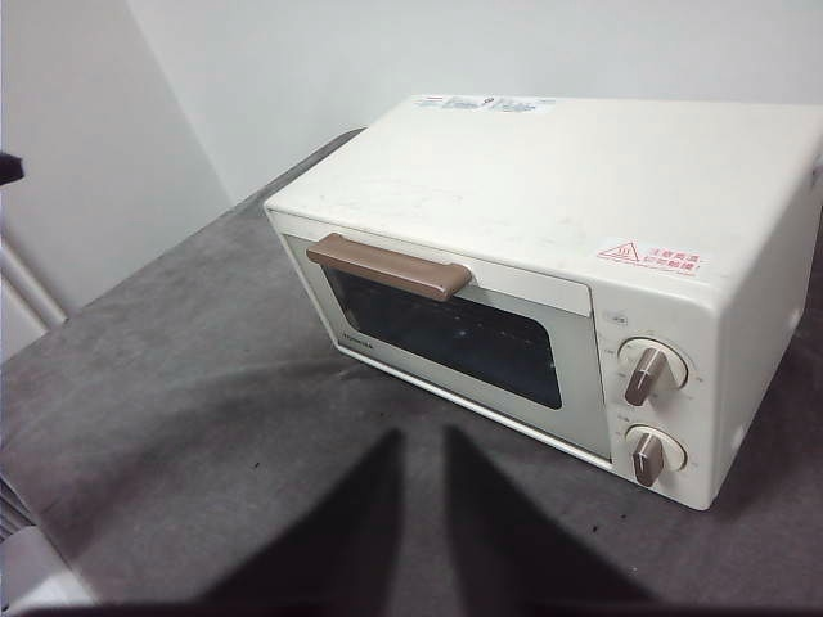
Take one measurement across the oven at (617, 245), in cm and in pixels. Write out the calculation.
Physical size ~ 38.0 cm
Opposite edges: (363, 132), (796, 326)
Size in the image = sqrt((796 - 363)**2 + (326 - 132)**2) = 474 px
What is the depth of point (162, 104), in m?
1.50
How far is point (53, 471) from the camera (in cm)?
59.5
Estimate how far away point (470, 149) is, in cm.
44.7
